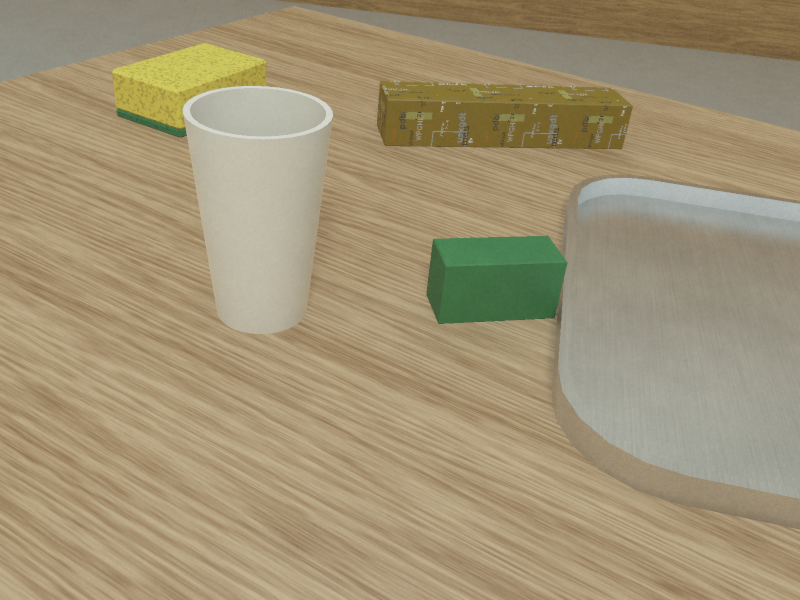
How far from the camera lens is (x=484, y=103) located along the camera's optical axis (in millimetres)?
602

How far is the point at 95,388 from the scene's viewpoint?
13.79 inches

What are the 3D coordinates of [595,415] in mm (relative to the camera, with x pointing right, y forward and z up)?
(89, 359, -53)

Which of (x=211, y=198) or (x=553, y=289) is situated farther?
(x=553, y=289)

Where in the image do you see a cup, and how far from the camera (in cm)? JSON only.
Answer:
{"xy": [259, 198], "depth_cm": 34.5}

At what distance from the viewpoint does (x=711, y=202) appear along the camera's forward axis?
556 millimetres

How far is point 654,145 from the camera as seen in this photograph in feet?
2.160

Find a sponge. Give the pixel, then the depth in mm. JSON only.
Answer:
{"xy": [178, 81], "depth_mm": 584}

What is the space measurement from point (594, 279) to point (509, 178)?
0.144 m

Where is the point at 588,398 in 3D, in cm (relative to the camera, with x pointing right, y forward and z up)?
(8.8, 36.8, -4.6)

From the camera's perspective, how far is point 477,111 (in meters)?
0.605

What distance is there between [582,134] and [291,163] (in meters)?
0.357

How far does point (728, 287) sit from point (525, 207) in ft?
0.467

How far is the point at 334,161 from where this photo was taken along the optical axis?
22.72 inches

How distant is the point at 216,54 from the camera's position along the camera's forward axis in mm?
645

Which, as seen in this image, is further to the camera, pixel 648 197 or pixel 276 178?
pixel 648 197

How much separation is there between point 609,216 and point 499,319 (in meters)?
0.157

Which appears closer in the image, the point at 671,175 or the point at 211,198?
the point at 211,198

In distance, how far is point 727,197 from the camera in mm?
551
